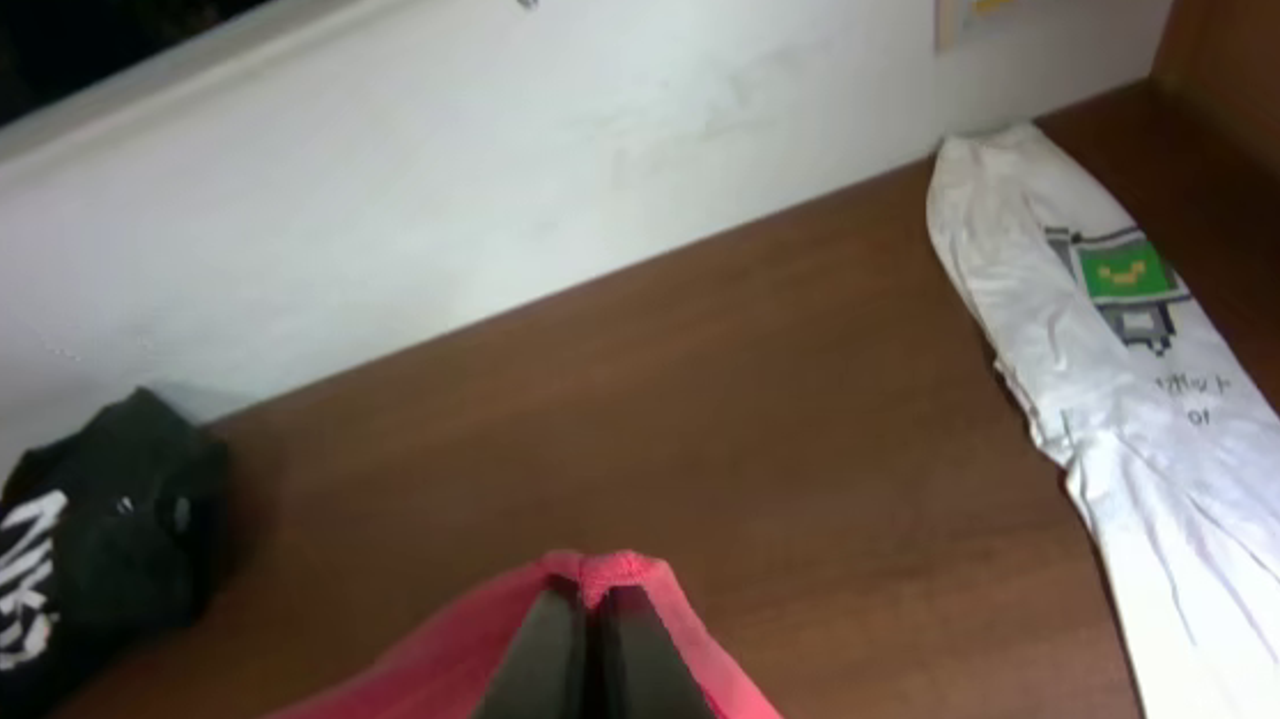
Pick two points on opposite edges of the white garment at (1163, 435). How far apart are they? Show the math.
Real span ≈ 15.6 cm
Edges: (1066, 478), (1258, 394)
Span in pixels = √((1258 - 1066)² + (478 - 394)²) = 210 px
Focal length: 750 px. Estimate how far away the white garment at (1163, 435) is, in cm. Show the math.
Distance = focal length · real span / span in pixels = 750 · 15.6 / 210 = 55.7 cm
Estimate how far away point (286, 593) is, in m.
0.750
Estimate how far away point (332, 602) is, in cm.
72.6
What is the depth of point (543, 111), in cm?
69.3
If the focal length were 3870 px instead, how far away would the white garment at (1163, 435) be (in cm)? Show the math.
Distance = focal length · real span / span in pixels = 3870 · 15.6 / 210 = 287.5 cm
